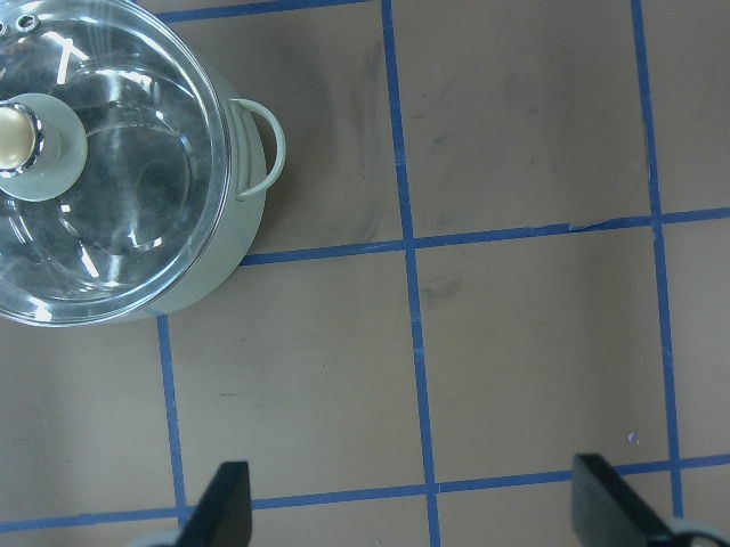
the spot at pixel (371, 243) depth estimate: 51cm
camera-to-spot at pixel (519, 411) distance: 51cm
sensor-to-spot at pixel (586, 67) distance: 50cm
